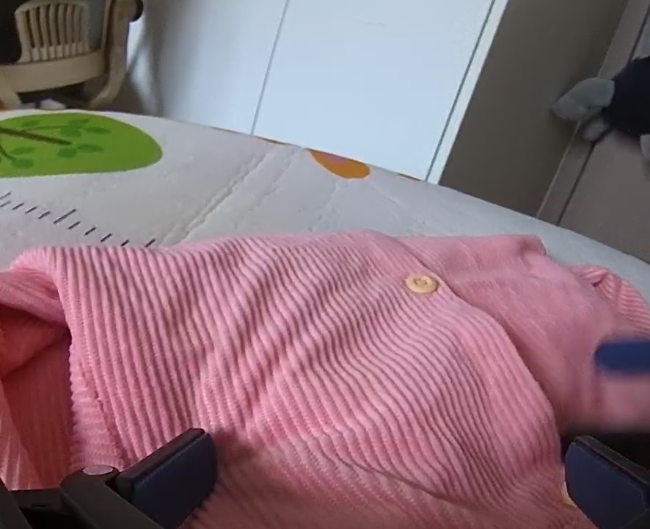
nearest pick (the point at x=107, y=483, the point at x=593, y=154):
point at x=107, y=483
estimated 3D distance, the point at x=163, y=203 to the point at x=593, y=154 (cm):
104.6
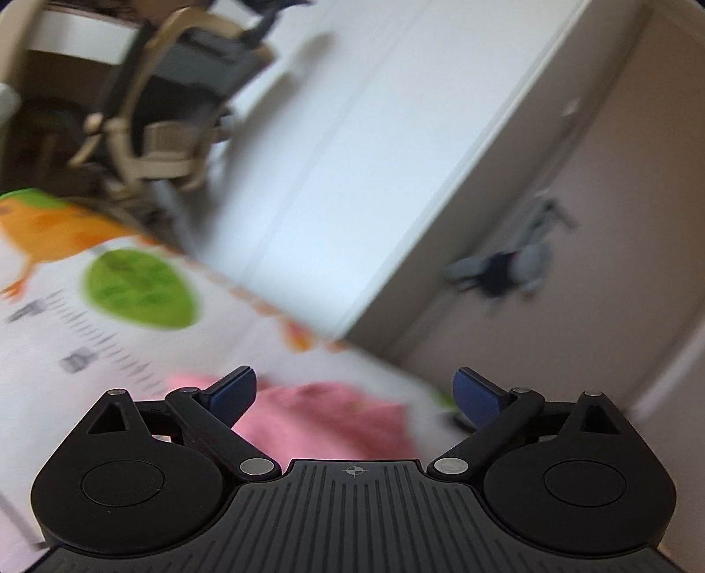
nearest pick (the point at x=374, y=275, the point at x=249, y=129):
point at x=374, y=275
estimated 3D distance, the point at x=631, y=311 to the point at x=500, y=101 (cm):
84.5
